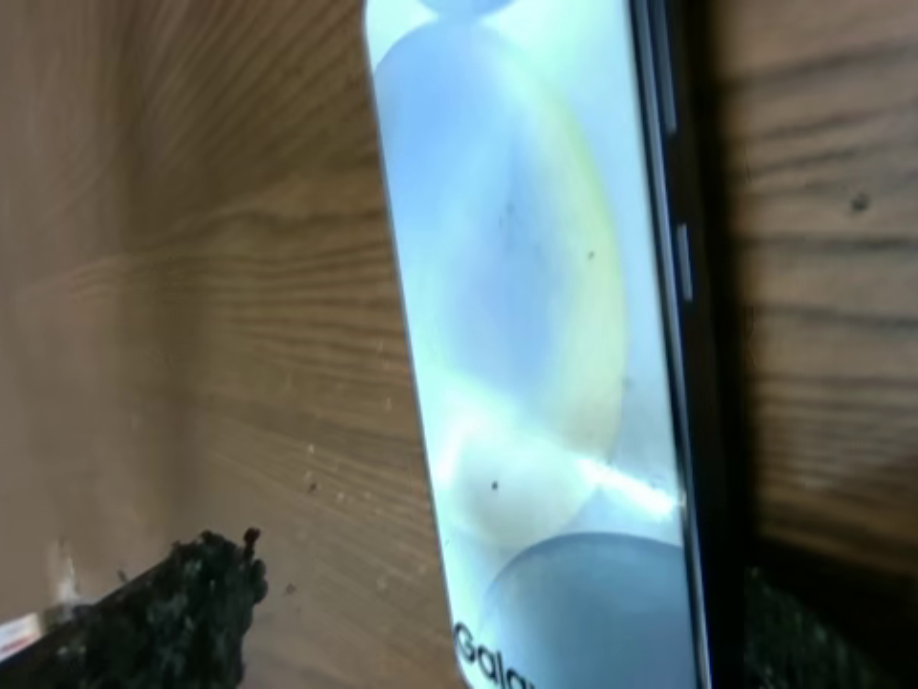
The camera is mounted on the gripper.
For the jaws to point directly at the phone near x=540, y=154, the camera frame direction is up.
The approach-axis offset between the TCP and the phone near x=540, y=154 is 2.3 cm.
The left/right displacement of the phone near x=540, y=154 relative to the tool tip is 0.7 cm right.
